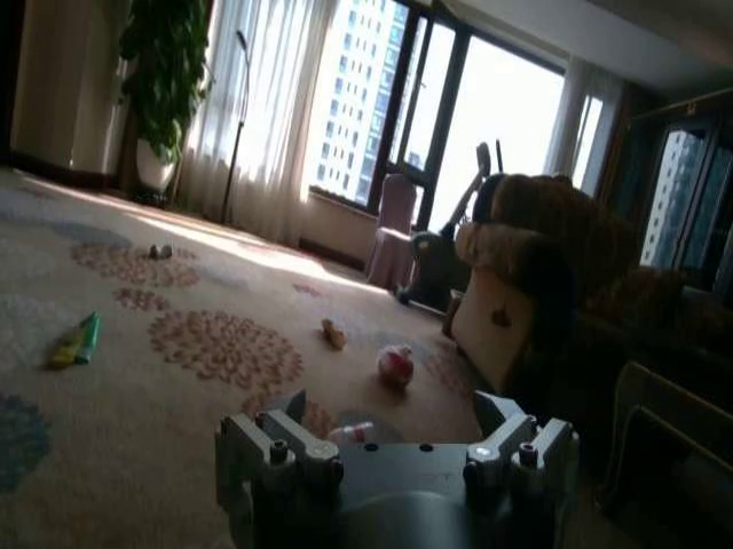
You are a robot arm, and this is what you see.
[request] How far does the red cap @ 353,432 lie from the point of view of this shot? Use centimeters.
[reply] Approximately 103.3 cm
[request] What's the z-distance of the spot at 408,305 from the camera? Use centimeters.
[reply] Approximately 322.8 cm
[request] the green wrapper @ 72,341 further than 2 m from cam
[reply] No
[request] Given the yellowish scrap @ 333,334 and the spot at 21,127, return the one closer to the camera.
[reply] The yellowish scrap @ 333,334
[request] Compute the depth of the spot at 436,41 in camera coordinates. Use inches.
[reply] Approximately 159.9 in
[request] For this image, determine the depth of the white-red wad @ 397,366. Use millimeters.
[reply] Approximately 1561 mm
